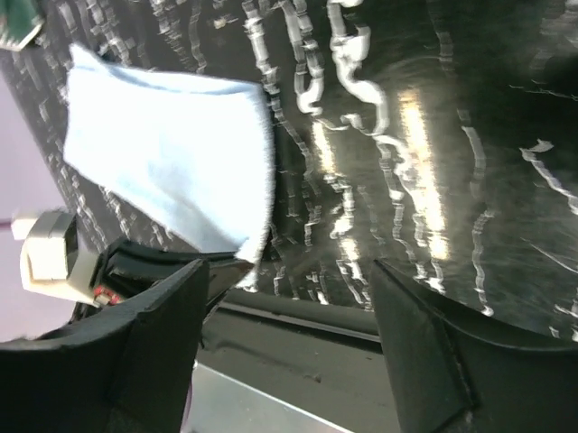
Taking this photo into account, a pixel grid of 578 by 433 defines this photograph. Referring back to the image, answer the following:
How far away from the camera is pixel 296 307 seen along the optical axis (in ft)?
1.206

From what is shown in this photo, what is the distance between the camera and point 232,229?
0.347 metres

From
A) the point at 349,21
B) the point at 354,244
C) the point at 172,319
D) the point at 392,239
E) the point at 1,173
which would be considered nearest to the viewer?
the point at 172,319

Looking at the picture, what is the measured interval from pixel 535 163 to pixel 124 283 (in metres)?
0.290

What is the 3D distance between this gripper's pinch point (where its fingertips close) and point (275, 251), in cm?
19.9

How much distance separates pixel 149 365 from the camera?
85 mm

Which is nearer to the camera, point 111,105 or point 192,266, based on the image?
point 192,266

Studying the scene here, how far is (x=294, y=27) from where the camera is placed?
0.237 metres

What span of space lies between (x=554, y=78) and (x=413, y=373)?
0.157 meters

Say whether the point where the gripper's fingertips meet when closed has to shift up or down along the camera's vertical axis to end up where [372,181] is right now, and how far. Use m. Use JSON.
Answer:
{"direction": "up", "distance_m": 0.046}

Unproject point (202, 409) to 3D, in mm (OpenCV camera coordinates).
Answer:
(-173, 366, 676)

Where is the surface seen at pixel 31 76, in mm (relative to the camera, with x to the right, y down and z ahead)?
(-421, -233, 563)

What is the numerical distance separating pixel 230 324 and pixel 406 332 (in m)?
0.400

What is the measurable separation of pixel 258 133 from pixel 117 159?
9.59 inches

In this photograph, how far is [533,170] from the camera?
184 millimetres

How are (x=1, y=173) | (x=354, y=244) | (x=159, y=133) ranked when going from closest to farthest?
1. (x=354, y=244)
2. (x=159, y=133)
3. (x=1, y=173)

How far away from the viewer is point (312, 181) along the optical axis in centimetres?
28.3

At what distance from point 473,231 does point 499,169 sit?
0.138ft

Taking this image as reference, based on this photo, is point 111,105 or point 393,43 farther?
point 111,105

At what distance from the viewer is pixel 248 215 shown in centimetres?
32.7

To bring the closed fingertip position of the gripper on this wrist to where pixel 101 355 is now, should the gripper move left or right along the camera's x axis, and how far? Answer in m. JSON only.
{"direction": "left", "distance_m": 0.033}

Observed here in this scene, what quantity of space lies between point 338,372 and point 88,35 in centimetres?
46.7

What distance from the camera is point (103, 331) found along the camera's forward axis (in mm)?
74

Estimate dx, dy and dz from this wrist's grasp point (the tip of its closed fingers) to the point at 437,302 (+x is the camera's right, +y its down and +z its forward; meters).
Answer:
(0.040, 0.003, -0.055)

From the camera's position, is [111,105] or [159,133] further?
[111,105]

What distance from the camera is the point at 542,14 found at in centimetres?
15.8

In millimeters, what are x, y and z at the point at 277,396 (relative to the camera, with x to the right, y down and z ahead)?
(-20, 231, 461)
